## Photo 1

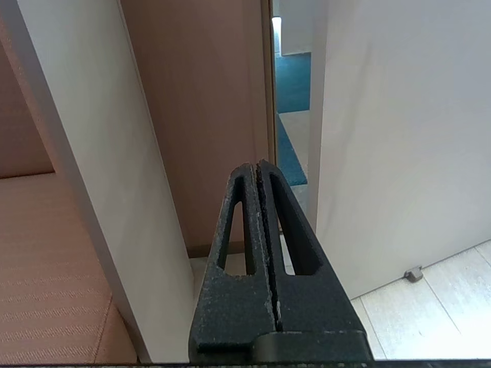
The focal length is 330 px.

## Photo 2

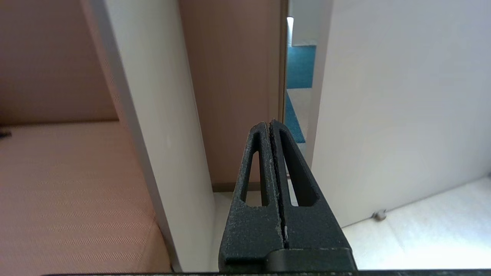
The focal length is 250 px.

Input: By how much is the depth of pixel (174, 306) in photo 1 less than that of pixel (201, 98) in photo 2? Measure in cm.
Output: 15.6 cm
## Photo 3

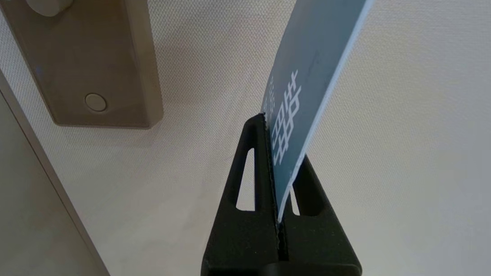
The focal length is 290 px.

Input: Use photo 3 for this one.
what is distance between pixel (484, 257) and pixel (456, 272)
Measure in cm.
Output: 3.5 cm
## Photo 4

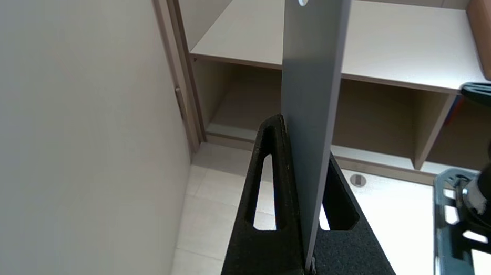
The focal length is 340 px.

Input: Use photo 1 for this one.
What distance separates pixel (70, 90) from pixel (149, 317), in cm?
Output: 36.6 cm
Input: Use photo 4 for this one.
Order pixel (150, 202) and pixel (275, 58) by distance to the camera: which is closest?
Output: Pixel (150, 202)
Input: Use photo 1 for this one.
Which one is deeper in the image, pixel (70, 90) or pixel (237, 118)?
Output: Pixel (237, 118)
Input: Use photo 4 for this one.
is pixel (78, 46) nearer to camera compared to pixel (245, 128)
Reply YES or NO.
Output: YES
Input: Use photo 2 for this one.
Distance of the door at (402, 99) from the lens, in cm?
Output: 63.6 cm
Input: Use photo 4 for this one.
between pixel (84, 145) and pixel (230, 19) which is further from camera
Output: Pixel (230, 19)
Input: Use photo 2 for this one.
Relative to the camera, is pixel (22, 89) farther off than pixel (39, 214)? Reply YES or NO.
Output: YES
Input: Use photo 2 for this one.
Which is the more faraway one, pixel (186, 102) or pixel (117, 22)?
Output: Pixel (186, 102)
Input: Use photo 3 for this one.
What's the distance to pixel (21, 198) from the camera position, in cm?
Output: 55.6 cm
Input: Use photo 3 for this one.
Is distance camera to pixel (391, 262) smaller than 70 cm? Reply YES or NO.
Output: YES
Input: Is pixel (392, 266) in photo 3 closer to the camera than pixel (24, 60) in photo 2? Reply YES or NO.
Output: YES
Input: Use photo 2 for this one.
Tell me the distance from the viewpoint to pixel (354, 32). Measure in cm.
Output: 51.2 cm
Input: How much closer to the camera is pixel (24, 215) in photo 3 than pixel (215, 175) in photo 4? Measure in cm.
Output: 65.2 cm
